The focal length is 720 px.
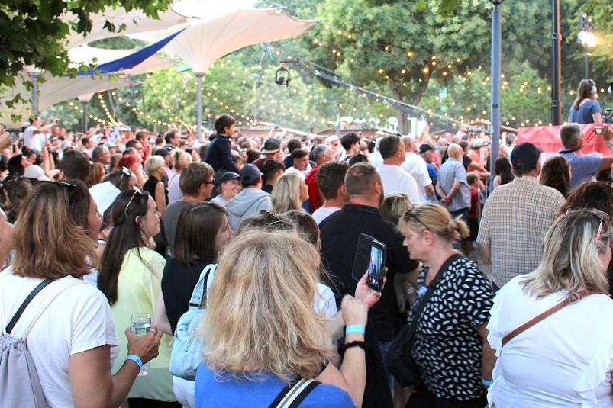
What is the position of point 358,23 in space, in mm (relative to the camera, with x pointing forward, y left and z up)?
(36743, -2685, 9361)

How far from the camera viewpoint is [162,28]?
72.1ft

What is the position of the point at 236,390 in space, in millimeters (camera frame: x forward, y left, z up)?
(2049, 196, -525)

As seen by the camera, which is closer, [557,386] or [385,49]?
[557,386]

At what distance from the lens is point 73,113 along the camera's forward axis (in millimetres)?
57240

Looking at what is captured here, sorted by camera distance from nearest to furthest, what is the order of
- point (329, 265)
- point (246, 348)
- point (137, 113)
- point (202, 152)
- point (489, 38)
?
point (246, 348) → point (329, 265) → point (202, 152) → point (489, 38) → point (137, 113)

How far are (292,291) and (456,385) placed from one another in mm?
1741

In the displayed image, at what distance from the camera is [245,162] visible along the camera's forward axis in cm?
1180

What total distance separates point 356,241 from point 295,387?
2497 millimetres

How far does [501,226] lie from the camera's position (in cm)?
518

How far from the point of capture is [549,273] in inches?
116

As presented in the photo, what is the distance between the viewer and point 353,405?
2.05m

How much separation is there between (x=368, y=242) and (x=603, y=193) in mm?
2162

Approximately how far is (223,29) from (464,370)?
21018 millimetres

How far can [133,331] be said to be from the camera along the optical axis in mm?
3101

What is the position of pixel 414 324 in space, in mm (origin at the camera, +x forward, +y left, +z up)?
(3646, -548, -613)

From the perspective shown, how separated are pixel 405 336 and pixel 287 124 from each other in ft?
190

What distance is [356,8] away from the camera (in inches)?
1446

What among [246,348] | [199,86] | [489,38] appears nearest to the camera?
[246,348]

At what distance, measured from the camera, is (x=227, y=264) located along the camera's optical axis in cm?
224

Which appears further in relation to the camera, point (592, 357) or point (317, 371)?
point (592, 357)

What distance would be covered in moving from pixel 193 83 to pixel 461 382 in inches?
1856

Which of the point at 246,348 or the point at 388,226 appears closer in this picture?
the point at 246,348
